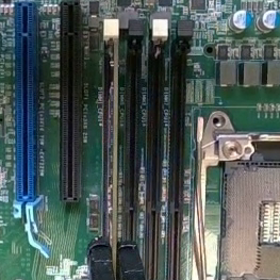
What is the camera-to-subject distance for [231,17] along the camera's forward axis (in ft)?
0.626

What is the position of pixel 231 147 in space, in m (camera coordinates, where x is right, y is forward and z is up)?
(0.040, 0.196, -0.003)

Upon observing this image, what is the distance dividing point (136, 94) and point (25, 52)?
5.4 cm

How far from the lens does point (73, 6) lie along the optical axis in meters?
0.183

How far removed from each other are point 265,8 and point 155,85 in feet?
0.199

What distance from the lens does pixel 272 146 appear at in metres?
0.202

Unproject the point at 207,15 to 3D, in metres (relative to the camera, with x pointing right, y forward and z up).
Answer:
(0.030, 0.195, 0.057)

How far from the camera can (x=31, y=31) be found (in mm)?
182

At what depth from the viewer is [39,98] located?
0.628ft

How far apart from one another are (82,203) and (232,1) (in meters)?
0.115

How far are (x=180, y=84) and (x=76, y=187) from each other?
0.219 feet

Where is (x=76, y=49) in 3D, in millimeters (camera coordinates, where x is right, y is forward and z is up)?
(-29, 188, 41)

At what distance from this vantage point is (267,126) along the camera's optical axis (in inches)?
7.94

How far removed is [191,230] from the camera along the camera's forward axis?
0.202 m

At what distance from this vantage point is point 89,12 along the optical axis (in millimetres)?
191

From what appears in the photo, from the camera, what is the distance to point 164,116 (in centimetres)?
19.6

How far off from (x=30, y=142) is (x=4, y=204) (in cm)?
3.4

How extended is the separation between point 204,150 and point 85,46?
0.072 metres
